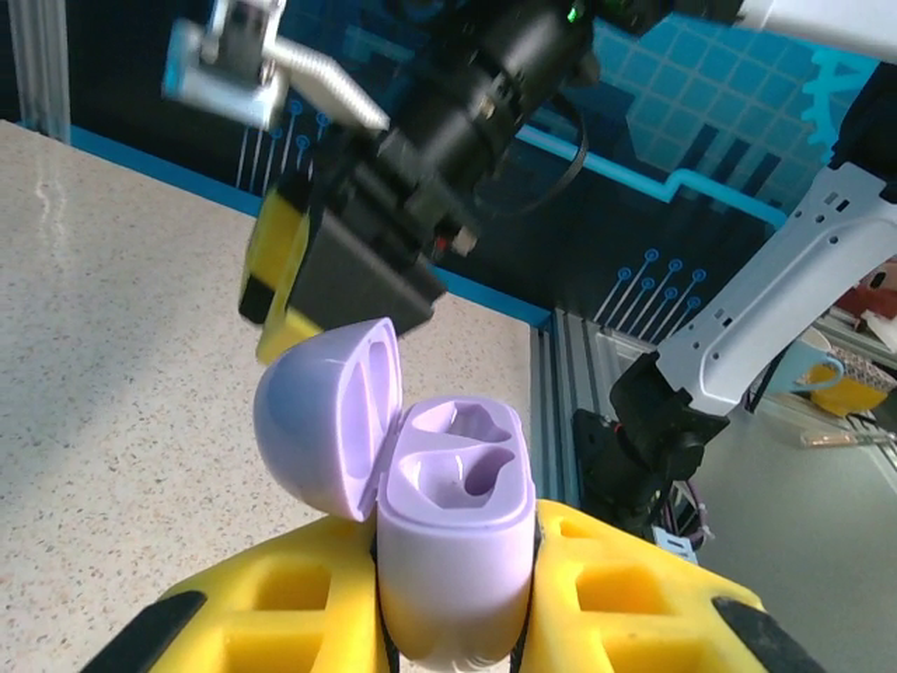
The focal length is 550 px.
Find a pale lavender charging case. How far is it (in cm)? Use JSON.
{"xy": [440, 468], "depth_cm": 7.4}
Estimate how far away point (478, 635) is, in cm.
6.5
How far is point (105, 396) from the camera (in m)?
0.421
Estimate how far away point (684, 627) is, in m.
0.056
